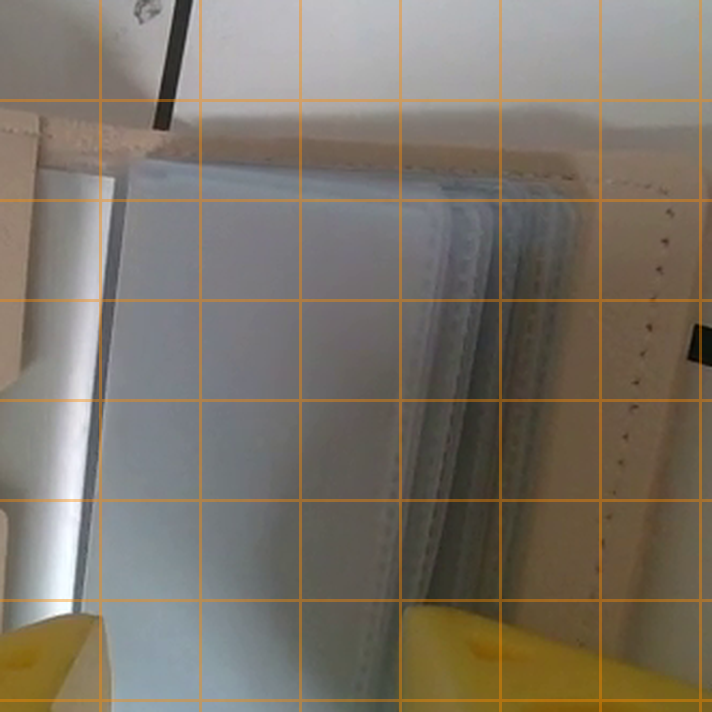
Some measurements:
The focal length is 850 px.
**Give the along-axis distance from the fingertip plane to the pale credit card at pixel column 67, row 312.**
Approximately 6.0 centimeters.

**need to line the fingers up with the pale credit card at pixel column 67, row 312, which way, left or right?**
Left.

